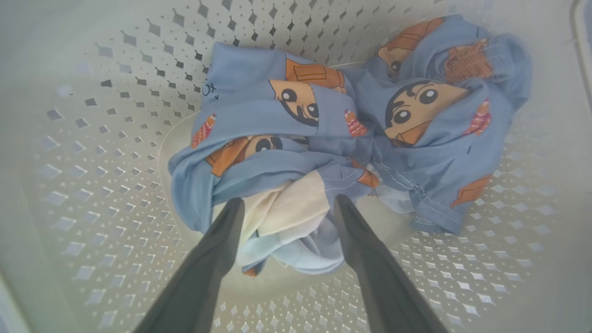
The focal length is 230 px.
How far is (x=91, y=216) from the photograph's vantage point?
11.4 cm

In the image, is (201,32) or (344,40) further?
(344,40)

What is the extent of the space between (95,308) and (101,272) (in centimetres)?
1.7

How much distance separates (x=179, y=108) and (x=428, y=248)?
23.2 centimetres

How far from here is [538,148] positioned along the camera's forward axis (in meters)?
0.14

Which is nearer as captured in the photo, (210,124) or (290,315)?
(210,124)

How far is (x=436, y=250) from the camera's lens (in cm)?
18.8

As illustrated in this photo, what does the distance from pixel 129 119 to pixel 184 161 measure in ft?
0.15

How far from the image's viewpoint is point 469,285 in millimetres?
150

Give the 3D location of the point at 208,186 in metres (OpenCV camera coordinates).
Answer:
(-0.049, 0.004, 0.126)

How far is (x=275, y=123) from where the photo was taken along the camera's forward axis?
0.412 feet

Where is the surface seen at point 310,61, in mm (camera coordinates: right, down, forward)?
(9, -78, 150)

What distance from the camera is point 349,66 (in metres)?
0.19

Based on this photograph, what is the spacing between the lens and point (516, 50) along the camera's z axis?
11.5 cm

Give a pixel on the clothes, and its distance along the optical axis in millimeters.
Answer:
(323, 134), 133 millimeters

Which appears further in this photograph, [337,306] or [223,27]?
[337,306]

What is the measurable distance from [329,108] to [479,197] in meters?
0.15

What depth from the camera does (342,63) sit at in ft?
0.62
